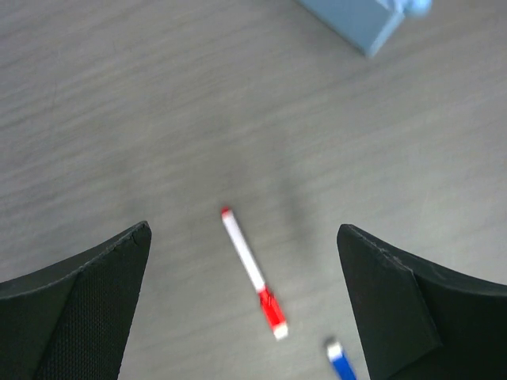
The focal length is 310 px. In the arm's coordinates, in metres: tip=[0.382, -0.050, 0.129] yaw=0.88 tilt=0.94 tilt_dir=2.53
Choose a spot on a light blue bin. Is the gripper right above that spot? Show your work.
Light blue bin: at (367, 23)
Spot straight below the gripper: (262, 221)
Offset right in the picture: about 0.079 m
Offset up in the picture: about 0.146 m
Picture right, in the arm's axes = (cos(yaw), sin(yaw)) = (cos(0.88), sin(0.88)) = (0.637, 0.771)
Picture up, in the arm's axes = (-sin(yaw), cos(yaw)) = (-0.771, 0.637)
Move = offset right * picture right + offset up * picture up = 0.079 * (0.637, 0.771) + 0.146 * (-0.771, 0.637) = (-0.062, 0.154) m
Target = tip + move = (0.382, -0.050) + (-0.062, 0.154) = (0.320, 0.104) m
Distance to move = sqrt((-0.062)^2 + 0.154^2) = 0.166 m
Lined up (within 0.02 m)? 0.166 >= 0.02, so no
